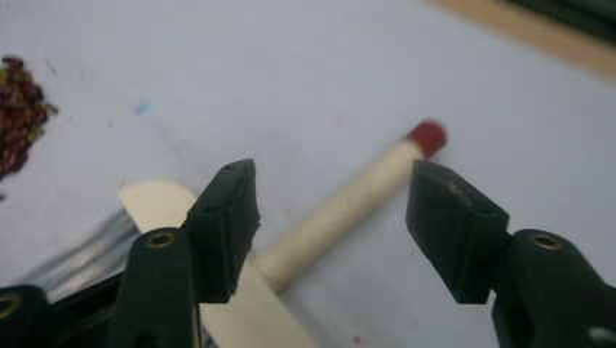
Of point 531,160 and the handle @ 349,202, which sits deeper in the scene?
Point 531,160 is the farther one.
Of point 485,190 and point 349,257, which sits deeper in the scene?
Point 485,190 is the farther one.
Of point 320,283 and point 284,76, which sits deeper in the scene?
Point 284,76 is the farther one.
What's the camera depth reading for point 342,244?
About 177mm from the camera.
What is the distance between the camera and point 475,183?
Maybe 202mm.
